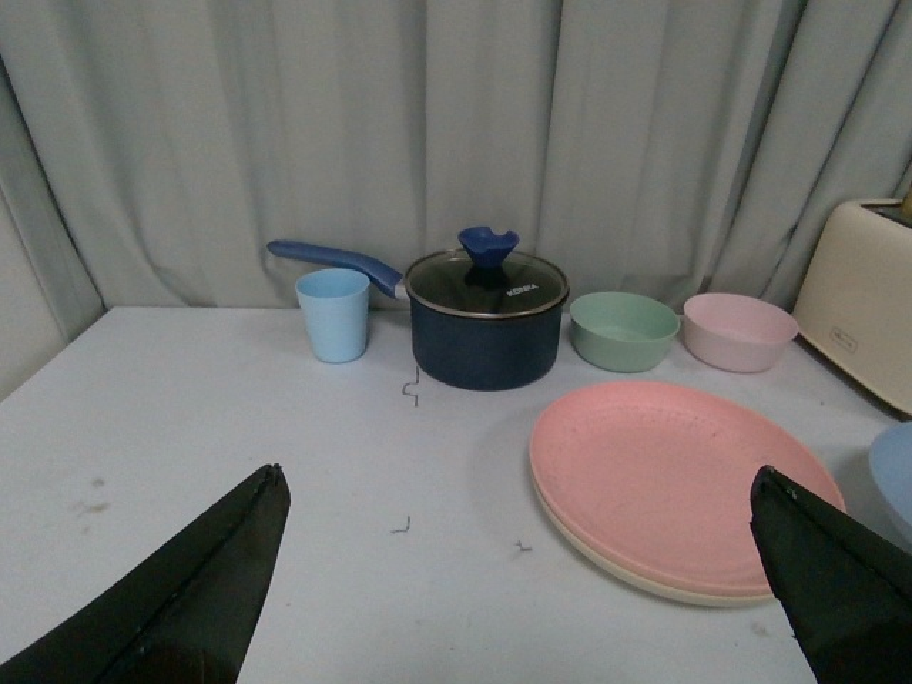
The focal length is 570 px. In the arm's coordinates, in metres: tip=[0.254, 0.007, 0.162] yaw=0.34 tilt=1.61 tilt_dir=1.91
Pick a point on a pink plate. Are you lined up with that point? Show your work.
Pink plate: pixel (670, 472)
Spot straight below the gripper: below the image
Offset right in the image ~ 0.175 m
Offset up in the image ~ 0.283 m
Image right, in the arm's axes = (cos(yaw), sin(yaw)) = (cos(0.34), sin(0.34)) = (0.943, 0.333)
Image up, in the arm's axes = (-sin(yaw), cos(yaw)) = (-0.333, 0.943)
Move = offset right * image right + offset up * image up = 0.175 * (0.943, 0.333) + 0.283 * (-0.333, 0.943) = (0.071, 0.325) m
New position = tip + move = (0.254, 0.007) + (0.071, 0.325) = (0.325, 0.332) m
Distance to move = sqrt(0.071**2 + 0.325**2) = 0.333 m
Lined up (within 0.02 m)? 0.333 >= 0.02, so no
